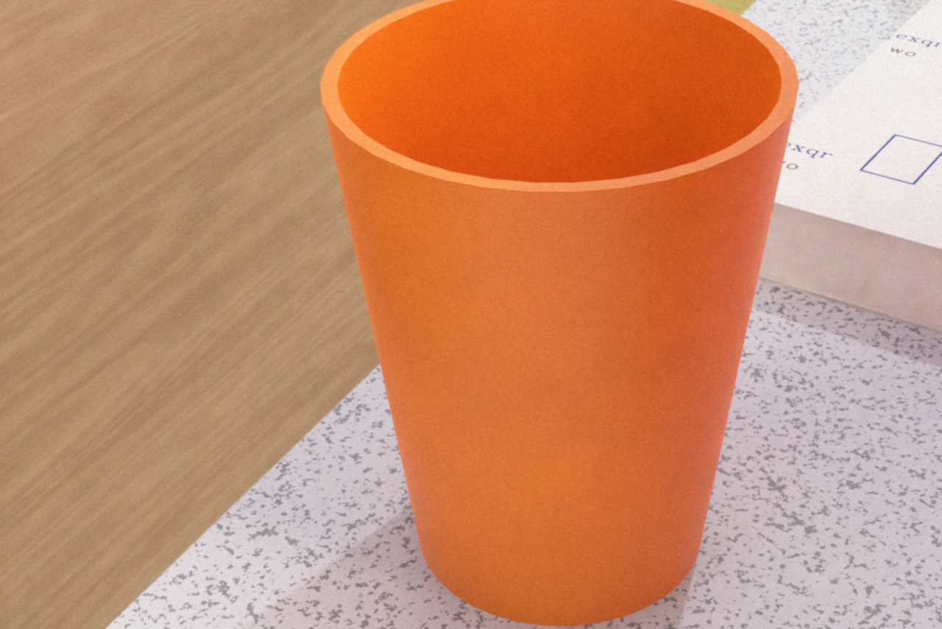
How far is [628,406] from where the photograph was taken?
31.7cm

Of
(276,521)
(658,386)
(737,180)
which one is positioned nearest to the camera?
(737,180)

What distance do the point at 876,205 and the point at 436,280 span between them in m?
0.17

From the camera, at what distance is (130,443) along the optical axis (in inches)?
29.07

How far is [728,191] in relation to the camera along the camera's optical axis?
0.30 metres

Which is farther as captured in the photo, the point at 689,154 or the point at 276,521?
the point at 276,521

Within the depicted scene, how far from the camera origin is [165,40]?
69.1 cm

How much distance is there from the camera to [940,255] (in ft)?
1.40

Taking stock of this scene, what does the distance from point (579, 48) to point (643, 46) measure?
0.01 m

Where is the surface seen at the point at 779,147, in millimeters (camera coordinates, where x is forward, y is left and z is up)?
(306, -53, 29)

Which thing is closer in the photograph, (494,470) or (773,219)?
(494,470)

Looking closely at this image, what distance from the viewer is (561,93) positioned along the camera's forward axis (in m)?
0.36

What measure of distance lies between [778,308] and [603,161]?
0.321 feet

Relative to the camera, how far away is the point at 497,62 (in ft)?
1.18

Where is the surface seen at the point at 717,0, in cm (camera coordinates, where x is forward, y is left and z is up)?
(237.6, -33.0, 42.0)

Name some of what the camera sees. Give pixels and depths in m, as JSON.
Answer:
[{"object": "cup", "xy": [559, 291], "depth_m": 0.298}]

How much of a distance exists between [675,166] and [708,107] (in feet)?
0.05

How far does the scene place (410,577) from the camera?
14.44 inches
